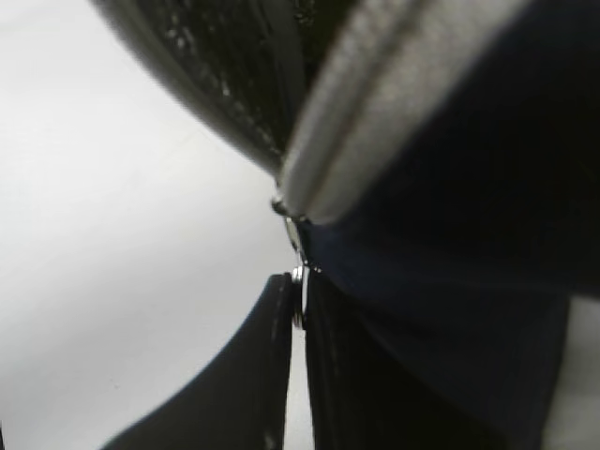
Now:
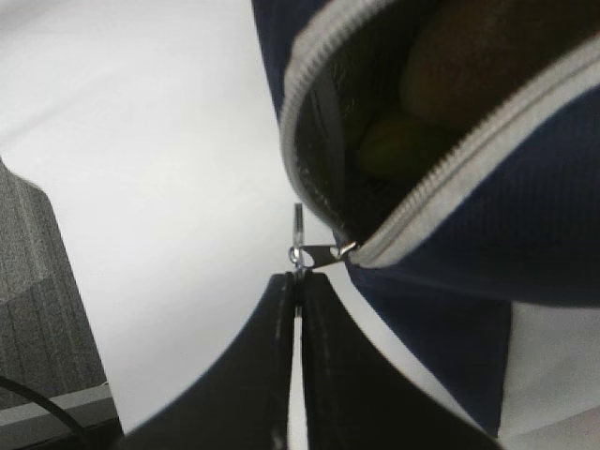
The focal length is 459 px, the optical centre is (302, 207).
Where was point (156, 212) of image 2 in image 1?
[79, 164]
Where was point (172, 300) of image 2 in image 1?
[88, 279]
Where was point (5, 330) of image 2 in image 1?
out of view
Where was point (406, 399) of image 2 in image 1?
on the gripper
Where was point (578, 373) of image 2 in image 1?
out of view
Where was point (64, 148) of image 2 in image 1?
out of view
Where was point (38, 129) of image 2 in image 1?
out of view
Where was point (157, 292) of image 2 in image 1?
[70, 267]
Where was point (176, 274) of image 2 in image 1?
[97, 245]
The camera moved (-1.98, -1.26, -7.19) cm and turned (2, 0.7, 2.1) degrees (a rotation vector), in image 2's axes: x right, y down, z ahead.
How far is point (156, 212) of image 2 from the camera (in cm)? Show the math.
Same point in image 1: (79, 164)
Lens distortion: small
With the camera's turn undone = (79, 164) rotated by (-2, -0.7, -2.1) degrees = (71, 188)
Parallax in x = 71 - 156 = -85 px
Pixels from centre = 71 - 302 = -231 px
Depth = (focal length * move right - pixels from centre * move ahead) / parallax = (459 * (-1.98) - (-231) * (-7.19)) / (-85) = (-908.82 - 1660.89) / (-85) = -2569.71 / (-85) = 30.2 cm
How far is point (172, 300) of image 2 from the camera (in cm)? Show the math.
Same point in image 1: (88, 279)
Lens distortion: small
With the camera's turn undone = (88, 279) rotated by (-2, -0.7, -2.1) degrees = (83, 304)
Parallax in x = 83 - 172 = -89 px
Pixels from centre = 83 - 302 = -219 px
Depth = (focal length * move right - pixels from centre * move ahead) / parallax = (459 * (-1.98) - (-219) * (-7.19)) / (-89) = (-908.82 - 1574.61) / (-89) = -2483.43 / (-89) = 27.9 cm
